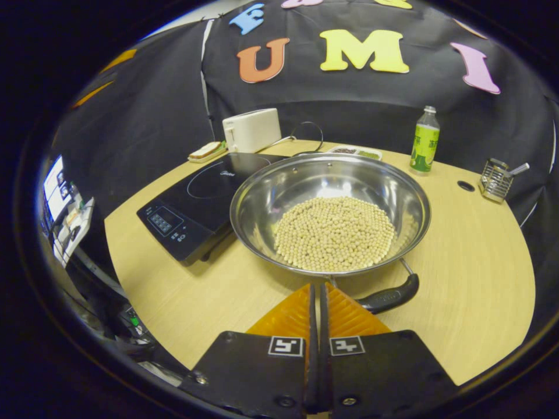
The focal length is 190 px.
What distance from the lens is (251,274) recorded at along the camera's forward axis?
23.4 cm

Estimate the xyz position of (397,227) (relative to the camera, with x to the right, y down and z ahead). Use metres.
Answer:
(0.168, 0.029, 0.228)

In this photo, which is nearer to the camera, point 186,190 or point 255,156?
point 186,190

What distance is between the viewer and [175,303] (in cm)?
20.1

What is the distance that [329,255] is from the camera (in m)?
0.230

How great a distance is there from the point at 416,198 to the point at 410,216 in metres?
0.031

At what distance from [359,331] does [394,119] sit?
29.97 inches

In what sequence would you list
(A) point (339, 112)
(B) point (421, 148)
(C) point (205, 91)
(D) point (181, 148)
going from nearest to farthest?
1. (B) point (421, 148)
2. (A) point (339, 112)
3. (C) point (205, 91)
4. (D) point (181, 148)

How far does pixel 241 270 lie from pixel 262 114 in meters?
0.577

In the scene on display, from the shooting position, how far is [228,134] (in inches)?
22.23

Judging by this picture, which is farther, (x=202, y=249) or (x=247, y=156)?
(x=247, y=156)

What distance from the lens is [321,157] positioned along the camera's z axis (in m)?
0.327

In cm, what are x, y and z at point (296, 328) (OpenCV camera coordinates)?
(0.5, 7.1, 8.0)

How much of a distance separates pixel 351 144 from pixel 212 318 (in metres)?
0.797

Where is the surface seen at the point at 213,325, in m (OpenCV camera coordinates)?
(-0.087, 0.153, 0.172)

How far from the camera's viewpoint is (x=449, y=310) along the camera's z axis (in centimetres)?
11.7

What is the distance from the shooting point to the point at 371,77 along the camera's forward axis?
1.571ft

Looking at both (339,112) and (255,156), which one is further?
(339,112)

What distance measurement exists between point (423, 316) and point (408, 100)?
2.456 feet

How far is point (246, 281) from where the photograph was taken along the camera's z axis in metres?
0.224

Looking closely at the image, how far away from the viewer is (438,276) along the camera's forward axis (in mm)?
161

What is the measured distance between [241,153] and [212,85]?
2.283 ft

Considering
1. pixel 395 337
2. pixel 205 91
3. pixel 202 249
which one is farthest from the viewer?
pixel 205 91
